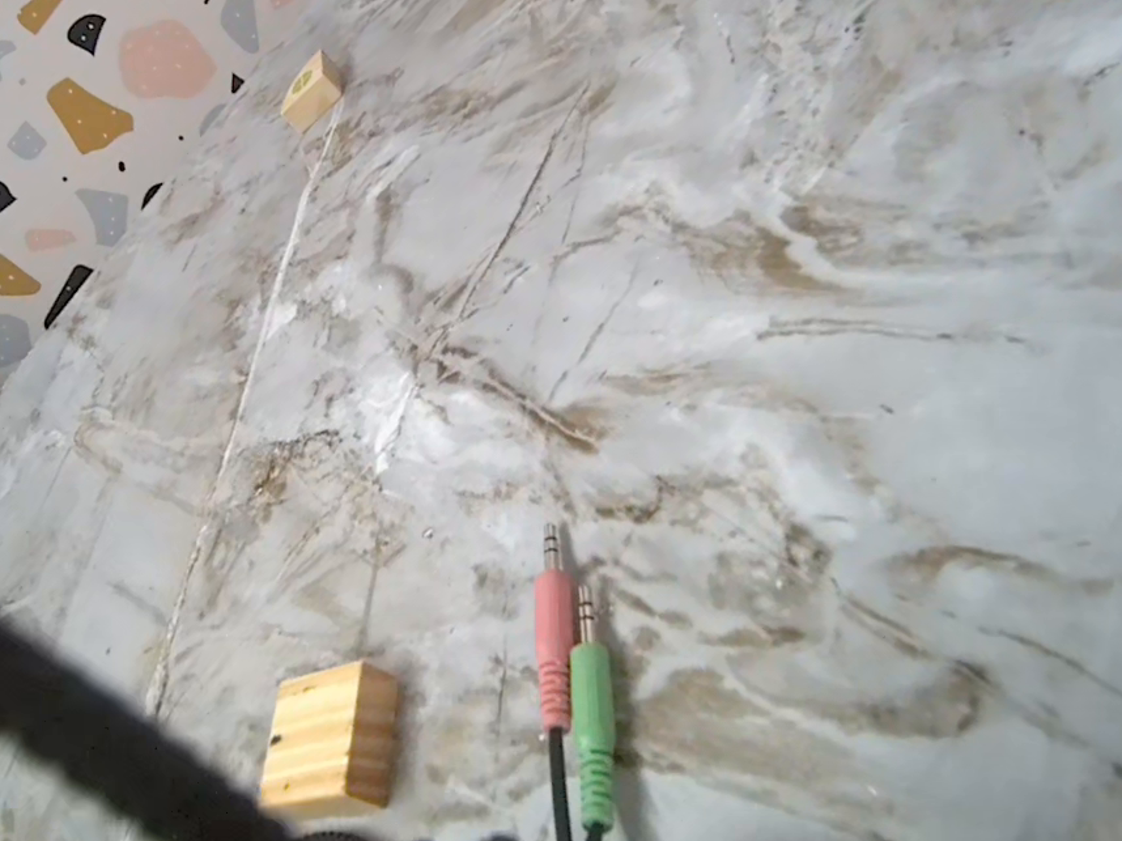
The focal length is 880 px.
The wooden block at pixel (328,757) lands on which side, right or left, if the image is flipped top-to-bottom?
left
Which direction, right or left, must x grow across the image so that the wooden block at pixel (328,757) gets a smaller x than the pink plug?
right
